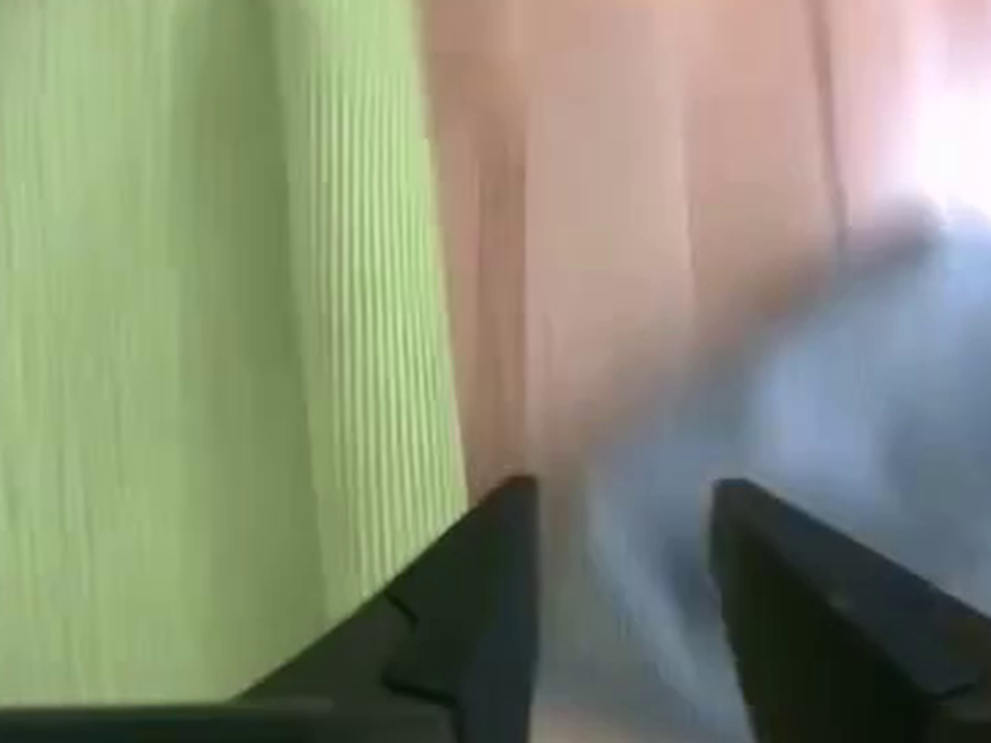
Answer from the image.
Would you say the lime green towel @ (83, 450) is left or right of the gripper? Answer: The lime green towel? left.
